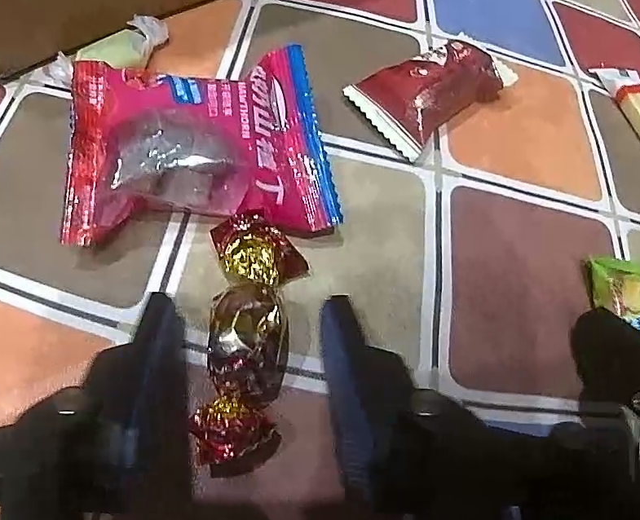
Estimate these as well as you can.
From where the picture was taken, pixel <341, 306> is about 11.8 centimeters away.
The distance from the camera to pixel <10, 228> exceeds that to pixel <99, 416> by 5.2 centimeters.
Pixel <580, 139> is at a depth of 18.4 centimeters.
